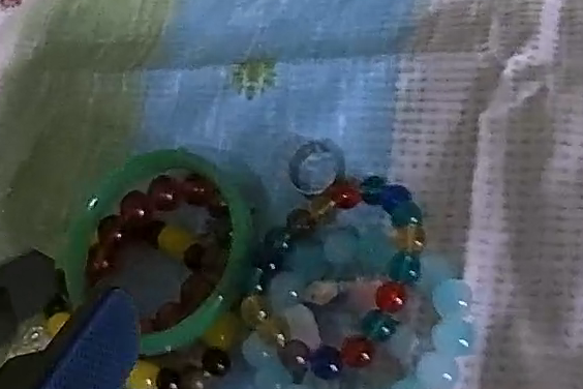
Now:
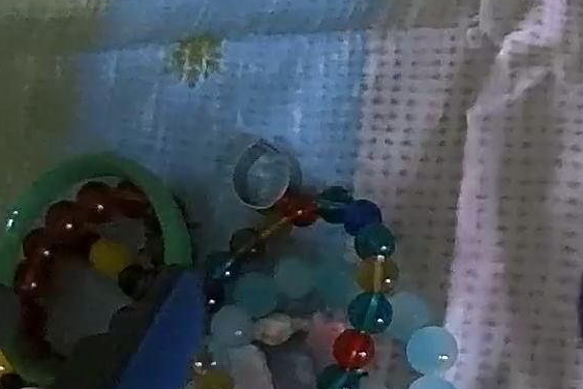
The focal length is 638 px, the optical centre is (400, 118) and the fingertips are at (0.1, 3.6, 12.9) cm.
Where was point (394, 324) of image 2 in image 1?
[422, 281]
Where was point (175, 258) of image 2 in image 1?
[240, 236]
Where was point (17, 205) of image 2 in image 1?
[93, 195]
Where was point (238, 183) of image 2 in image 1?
[292, 175]
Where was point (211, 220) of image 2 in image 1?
[269, 205]
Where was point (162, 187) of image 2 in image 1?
[228, 179]
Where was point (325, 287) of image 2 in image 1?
[365, 255]
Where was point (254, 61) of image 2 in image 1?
[304, 78]
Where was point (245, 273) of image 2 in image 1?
[299, 245]
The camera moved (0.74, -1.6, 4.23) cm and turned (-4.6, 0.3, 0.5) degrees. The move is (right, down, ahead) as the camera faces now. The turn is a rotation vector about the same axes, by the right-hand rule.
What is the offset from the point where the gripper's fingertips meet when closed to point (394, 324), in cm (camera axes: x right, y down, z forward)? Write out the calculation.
Match in image 1: (422, 281)
Lens distortion: small
Corrected for the turn = (422, 281) rotated by (4.6, -0.3, -0.5) degrees = (419, 227)
Disparity in y = 227 - 324 = -97 px
Pixels from centre = 227 - 118 = 109 px
Depth = (focal length * move down - pixels from centre * move ahead) / disparity = (638 * (-1.6) - 109 * 4.23) / (-97) = (-1020.8 - 461.07) / (-97) = -1481.87 / (-97) = 15.3 cm
Right of the camera: about -0.1 cm
Down from the camera: about 5.1 cm
Offset = (right, down, depth) - fingertips = (-0.1, 5.1, 15.3) - (0.1, 3.6, 12.9) = (-0.2, 1.5, 2.4) cm
Between the fingers? no
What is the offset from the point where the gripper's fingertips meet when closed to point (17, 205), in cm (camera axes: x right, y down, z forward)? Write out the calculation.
Match in image 1: (93, 195)
Lens distortion: too large to triangulate
Depth: about 18.0 cm
Right of the camera: about -12.5 cm
Down from the camera: about 2.8 cm
Offset = (right, down, depth) - fingertips = (-12.5, 2.8, 18.0) - (0.1, 3.6, 12.9) = (-12.6, -0.8, 5.1) cm
Between the fingers? no
